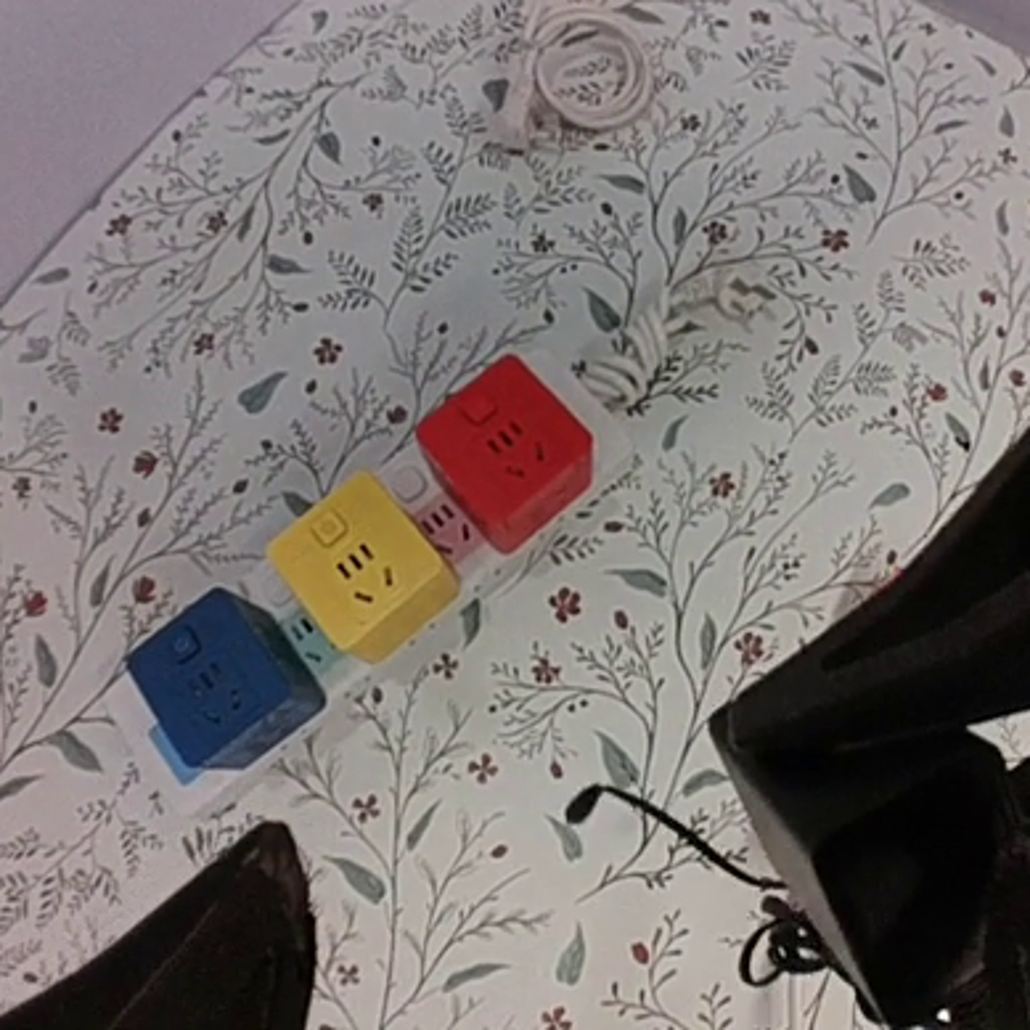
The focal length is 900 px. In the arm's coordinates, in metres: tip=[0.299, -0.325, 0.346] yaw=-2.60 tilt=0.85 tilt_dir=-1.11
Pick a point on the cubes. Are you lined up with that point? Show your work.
Cubes: pixel (364, 565)
Spot straight below the gripper: (585, 813)
Error right in the image ≈ -0.096 m
Error up in the image ≈ 0.101 m
Image right, in the arm's axes = (cos(yaw), sin(yaw)) = (cos(-2.60), sin(-2.60)) = (-0.857, -0.516)
Image up, in the arm's axes = (-sin(yaw), cos(yaw)) = (0.516, -0.857)
Move = error right × image right + error up × image up = -0.096 × (-0.857, -0.516) + 0.101 × (0.516, -0.857) = (0.134, -0.037) m
Goal = tip + move = (0.299, -0.325) + (0.134, -0.037) = (0.433, -0.362) m
Length of the move = √(0.134² + (-0.037)²) = 0.139 m
Lined up (within 0.02 m)? 0.139 ≥ 0.02, so no
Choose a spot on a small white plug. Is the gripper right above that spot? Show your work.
Small white plug: pixel (732, 297)
Spot straight below the gripper: (585, 813)
Error right in the image ≈ 0.079 m
Error up in the image ≈ 0.284 m
Image right, in the arm's axes = (cos(yaw), sin(yaw)) = (cos(-2.60), sin(-2.60)) = (-0.857, -0.516)
Image up, in the arm's axes = (-sin(yaw), cos(yaw)) = (0.516, -0.857)
Move = error right × image right + error up × image up = 0.079 × (-0.857, -0.516) + 0.284 × (0.516, -0.857) = (0.079, -0.284) m
Goal = tip + move = (0.299, -0.325) + (0.079, -0.284) = (0.378, -0.609) m
Length of the move = √(0.079² + (-0.284)²) = 0.295 m
Lined up (within 0.02 m)? 0.295 ≥ 0.02, so no
